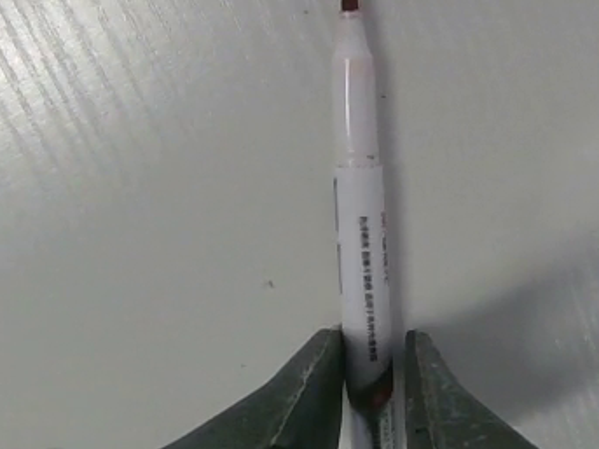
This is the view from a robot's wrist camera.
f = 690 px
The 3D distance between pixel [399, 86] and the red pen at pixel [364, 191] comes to two centimetres.
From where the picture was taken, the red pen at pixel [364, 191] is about fourteen centimetres away.
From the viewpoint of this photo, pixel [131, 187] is fifteen centimetres away.
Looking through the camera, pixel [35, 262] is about sixteen centimetres away.
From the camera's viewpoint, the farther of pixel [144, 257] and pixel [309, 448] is pixel [144, 257].
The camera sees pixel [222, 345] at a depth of fifteen centimetres.
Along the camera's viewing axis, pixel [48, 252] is sixteen centimetres out.
